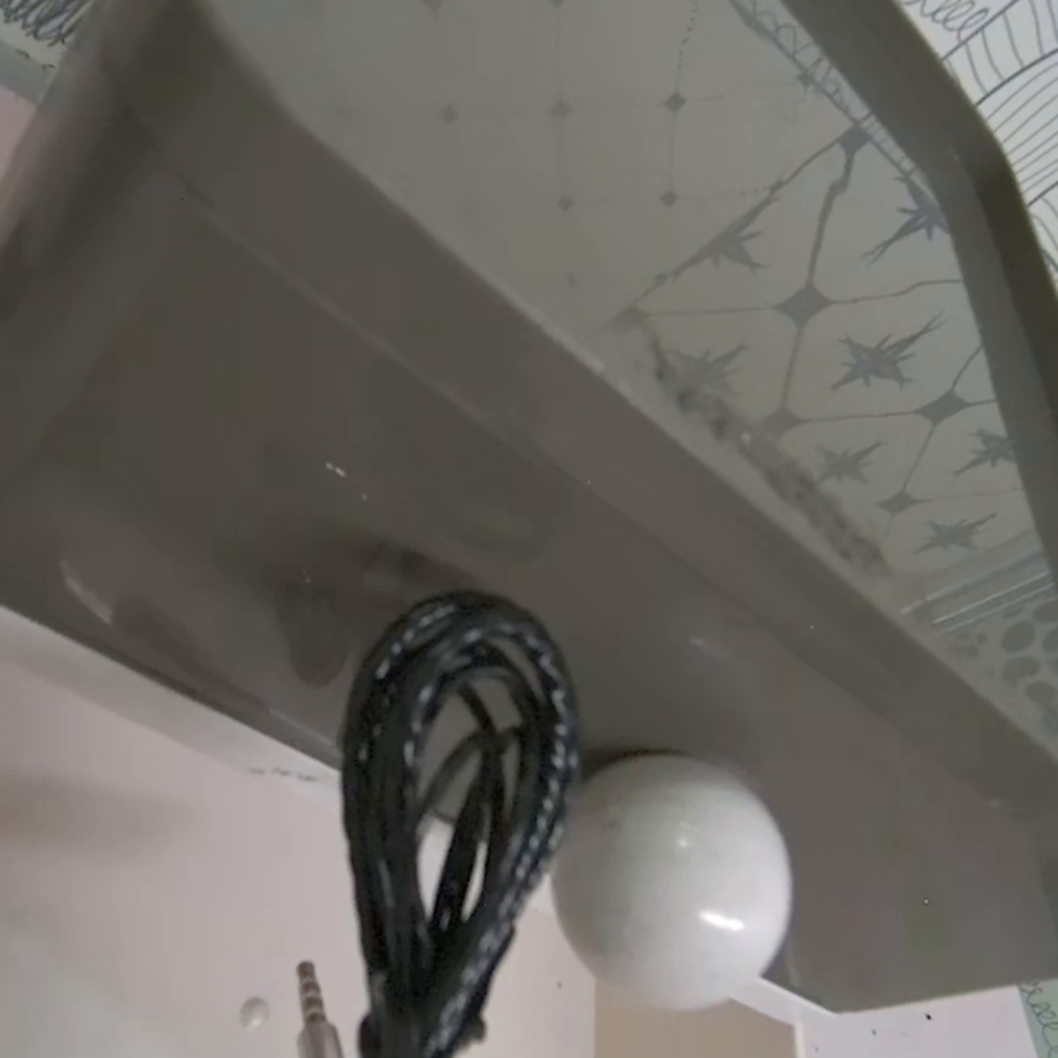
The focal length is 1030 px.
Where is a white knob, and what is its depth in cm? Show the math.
Location: (670, 869)
Endpoints: (642, 998), (708, 765)
Apparent span = √((708 - 642)² + (998 - 765)²) = 242 px
Physical span ≈ 2.7 cm
Distance = focal length × physical span / apparent span = 1030 × 2.7 / 242 = 11.5 cm
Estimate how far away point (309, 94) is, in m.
0.072
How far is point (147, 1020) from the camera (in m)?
0.180
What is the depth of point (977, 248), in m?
0.247
